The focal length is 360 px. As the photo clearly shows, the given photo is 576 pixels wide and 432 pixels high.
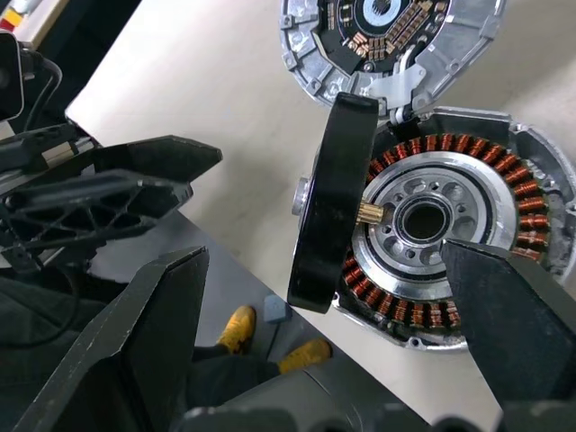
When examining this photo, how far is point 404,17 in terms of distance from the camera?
0.14 metres

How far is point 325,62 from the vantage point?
0.16 metres

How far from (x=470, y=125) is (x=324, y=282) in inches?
3.45

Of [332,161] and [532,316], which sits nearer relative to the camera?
[532,316]

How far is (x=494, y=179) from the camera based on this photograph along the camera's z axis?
125 millimetres

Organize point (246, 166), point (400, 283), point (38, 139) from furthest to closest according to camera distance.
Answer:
point (246, 166) → point (38, 139) → point (400, 283)

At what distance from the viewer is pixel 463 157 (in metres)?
0.13

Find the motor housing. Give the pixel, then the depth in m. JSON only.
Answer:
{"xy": [423, 226], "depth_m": 0.135}

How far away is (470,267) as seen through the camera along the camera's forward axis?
8.8 cm

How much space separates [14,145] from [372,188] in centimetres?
15.9

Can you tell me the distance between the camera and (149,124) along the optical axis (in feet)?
1.15

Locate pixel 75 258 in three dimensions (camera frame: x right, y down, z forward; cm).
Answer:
(-9.7, 1.6, 16.0)

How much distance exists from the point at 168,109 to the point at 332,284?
29.6cm

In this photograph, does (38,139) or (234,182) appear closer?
(38,139)

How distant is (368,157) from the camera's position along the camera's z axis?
101mm

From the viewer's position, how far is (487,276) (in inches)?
3.17

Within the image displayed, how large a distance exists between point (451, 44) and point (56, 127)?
18.6 centimetres

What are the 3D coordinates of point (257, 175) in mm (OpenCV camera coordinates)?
(-18, -31, 231)
